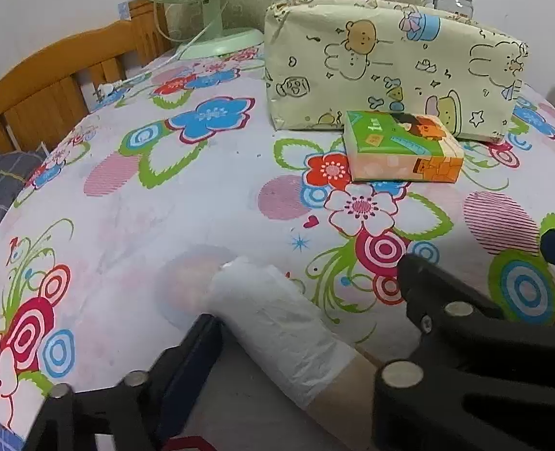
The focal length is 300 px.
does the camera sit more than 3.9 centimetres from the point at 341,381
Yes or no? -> Yes
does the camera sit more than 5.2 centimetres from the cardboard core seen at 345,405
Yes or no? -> Yes
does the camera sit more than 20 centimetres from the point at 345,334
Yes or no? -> No
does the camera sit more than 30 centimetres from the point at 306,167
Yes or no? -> No
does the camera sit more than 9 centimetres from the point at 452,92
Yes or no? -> Yes
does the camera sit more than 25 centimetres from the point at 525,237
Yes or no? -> No
